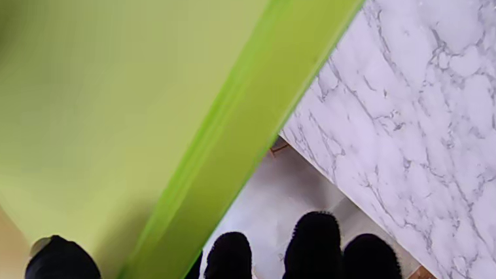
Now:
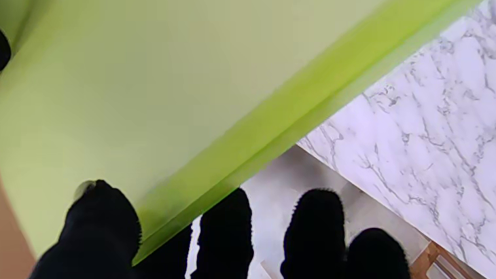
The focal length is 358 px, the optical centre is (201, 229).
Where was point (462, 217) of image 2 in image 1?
[455, 249]
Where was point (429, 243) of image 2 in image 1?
[420, 267]
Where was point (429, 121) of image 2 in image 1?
[432, 151]
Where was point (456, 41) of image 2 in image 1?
[467, 77]
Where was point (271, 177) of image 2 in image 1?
[269, 183]
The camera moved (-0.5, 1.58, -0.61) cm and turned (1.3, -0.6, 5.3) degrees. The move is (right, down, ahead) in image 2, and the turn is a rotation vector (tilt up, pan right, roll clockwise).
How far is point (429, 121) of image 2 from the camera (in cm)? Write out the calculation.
Match in image 1: (432, 151)
Lens distortion: small
With the camera's turn undone = (432, 151) rotated by (-1.3, 0.6, -5.3) degrees = (428, 138)
Disparity in y = 138 - 121 = 17 px
Pixels from centre = 138 - 229 = -91 px
Depth = (focal length × move down - pixels from centre × move ahead) / disparity = (358 × 1.58 - (-91) × (-0.61)) / 17 = (565.64 - 55.51) / 17 = 510.13 / 17 = 30.0 cm
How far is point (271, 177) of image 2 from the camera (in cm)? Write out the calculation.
Match in image 1: (269, 183)
Lens distortion: small
With the camera's turn undone = (269, 183) rotated by (-1.3, 0.6, -5.3) degrees = (269, 185)
Disparity in y = 185 - 177 = 8 px, too small to triangulate
Depth ≈ 73.2 cm
